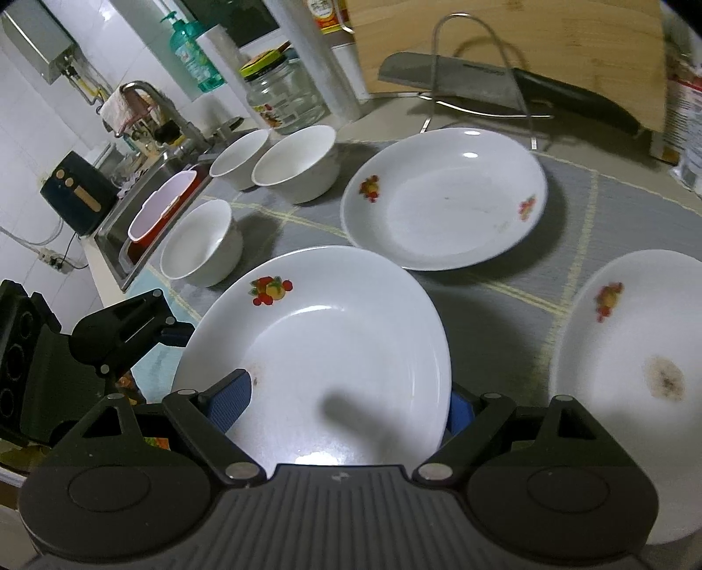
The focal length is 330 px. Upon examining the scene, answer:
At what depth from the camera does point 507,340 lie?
0.644 ft

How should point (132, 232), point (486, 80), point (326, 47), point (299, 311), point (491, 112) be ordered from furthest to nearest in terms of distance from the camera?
point (132, 232) > point (326, 47) > point (491, 112) > point (486, 80) > point (299, 311)

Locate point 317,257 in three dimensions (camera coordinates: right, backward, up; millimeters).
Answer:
(-14, -182, 25)

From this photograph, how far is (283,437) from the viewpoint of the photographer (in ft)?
0.522

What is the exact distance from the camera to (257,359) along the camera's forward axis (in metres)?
0.194

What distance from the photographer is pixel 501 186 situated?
0.252 meters

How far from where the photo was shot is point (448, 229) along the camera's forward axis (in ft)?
0.850

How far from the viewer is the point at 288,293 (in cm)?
19.6

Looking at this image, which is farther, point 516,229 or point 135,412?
point 516,229

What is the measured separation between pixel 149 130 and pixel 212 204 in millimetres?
959

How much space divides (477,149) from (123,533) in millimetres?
343

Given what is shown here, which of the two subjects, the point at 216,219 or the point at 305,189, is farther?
the point at 216,219

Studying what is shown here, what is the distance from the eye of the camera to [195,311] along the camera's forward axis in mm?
354

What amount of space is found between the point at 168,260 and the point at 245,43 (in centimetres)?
66.0

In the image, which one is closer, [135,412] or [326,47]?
[135,412]

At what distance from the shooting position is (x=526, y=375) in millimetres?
179

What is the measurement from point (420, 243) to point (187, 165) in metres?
0.722

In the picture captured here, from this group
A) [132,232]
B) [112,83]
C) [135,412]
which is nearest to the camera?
[135,412]

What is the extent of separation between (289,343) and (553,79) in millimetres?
316

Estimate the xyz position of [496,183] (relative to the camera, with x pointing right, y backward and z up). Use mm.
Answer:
(139, -257, 106)

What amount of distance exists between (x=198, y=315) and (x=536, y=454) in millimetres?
358

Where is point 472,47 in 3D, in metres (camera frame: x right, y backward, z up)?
(0.131, -0.234, 0.255)

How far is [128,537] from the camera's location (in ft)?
0.104
